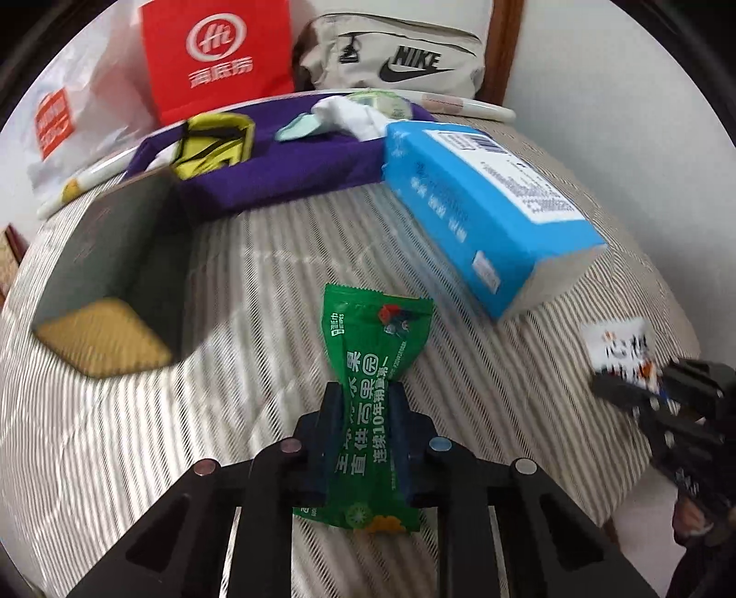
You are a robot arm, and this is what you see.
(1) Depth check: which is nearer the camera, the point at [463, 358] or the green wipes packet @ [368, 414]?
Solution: the green wipes packet @ [368, 414]
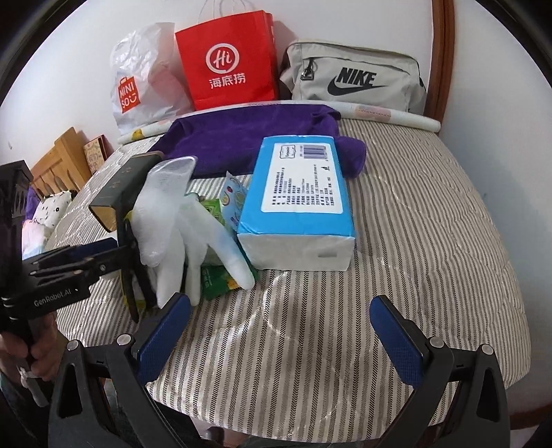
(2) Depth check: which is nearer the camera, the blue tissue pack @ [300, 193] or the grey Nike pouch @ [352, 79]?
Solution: the blue tissue pack
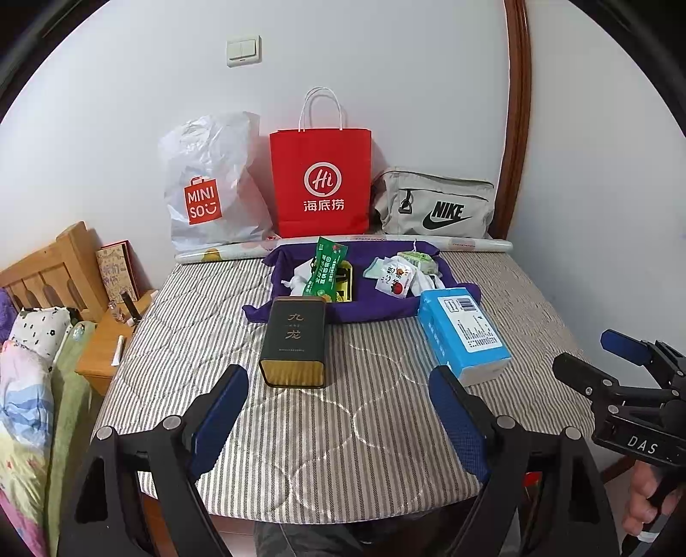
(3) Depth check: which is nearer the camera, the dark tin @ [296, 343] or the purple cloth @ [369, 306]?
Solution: the dark tin
